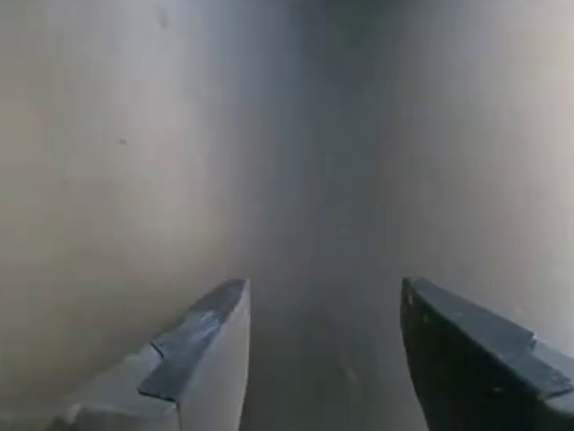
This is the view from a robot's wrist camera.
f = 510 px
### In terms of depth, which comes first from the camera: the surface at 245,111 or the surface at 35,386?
the surface at 35,386

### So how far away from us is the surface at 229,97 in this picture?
144 mm

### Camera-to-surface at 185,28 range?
146 mm

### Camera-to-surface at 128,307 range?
128 mm

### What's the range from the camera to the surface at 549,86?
167 mm

